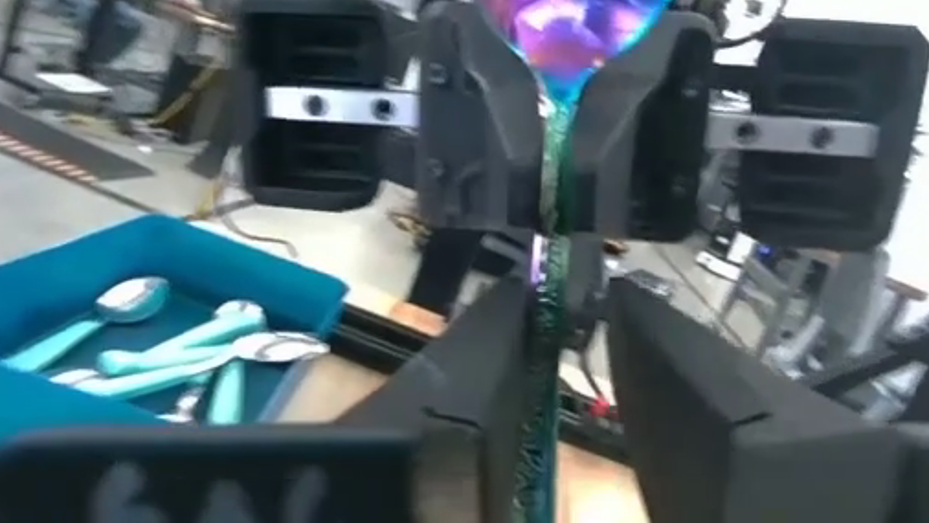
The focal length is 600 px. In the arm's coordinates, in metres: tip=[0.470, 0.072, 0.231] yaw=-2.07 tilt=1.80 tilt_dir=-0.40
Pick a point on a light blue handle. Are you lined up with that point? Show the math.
Light blue handle: pixel (72, 333)
Going straight down, the gripper lands at: (566, 301)
Gap right in the picture ~ -0.253 m
Gap up in the picture ~ 0.282 m (measured in the arm's xy plane; from this camera angle, the point appears below the landing spot)
Picture right, in the arm's axes = (cos(yaw), sin(yaw)) = (cos(-2.07), sin(-2.07)) = (-0.479, -0.878)
Picture up, in the arm's axes = (-sin(yaw), cos(yaw)) = (0.878, -0.479)
Move = gap right * picture right + gap up * picture up = -0.253 * (-0.479, -0.878) + 0.282 * (0.878, -0.479) = (0.369, 0.087) m
Goal = tip + move = (0.470, 0.072) + (0.369, 0.087) = (0.839, 0.159) m
Length of the move = sqrt(0.369**2 + 0.087**2) = 0.379 m
Lined up (within 0.02 m)? 0.379 >= 0.02, so no
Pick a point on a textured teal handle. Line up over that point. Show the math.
Textured teal handle: pixel (133, 386)
Going straight down, the gripper lands at: (566, 301)
Gap right in the picture ~ -0.172 m
Gap up in the picture ~ 0.218 m (measured in the arm's xy plane; from this camera angle, the point appears below the landing spot)
Picture right, in the arm's axes = (cos(yaw), sin(yaw)) = (cos(-2.07), sin(-2.07)) = (-0.479, -0.878)
Picture up, in the arm's axes = (-sin(yaw), cos(yaw)) = (0.878, -0.479)
Move = gap right * picture right + gap up * picture up = -0.172 * (-0.479, -0.878) + 0.218 * (0.878, -0.479) = (0.274, 0.047) m
Goal = tip + move = (0.470, 0.072) + (0.274, 0.047) = (0.744, 0.119) m
Length of the move = sqrt(0.274**2 + 0.047**2) = 0.278 m
Lined up already (within 0.02 m)? 0.278 >= 0.02, so no
